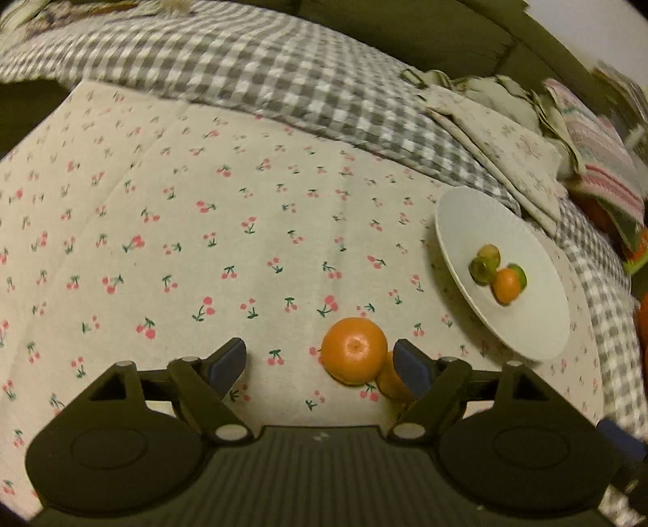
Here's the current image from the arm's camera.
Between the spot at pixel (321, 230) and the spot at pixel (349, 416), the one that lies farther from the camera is the spot at pixel (321, 230).
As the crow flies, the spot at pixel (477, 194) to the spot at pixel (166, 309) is 0.34m.
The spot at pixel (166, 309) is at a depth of 0.18m.
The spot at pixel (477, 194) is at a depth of 0.32m.
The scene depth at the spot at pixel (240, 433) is 0.06m.
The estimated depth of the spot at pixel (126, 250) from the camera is 0.19m.
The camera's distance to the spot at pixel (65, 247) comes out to 0.17m.
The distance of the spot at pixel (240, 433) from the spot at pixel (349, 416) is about 0.13m.
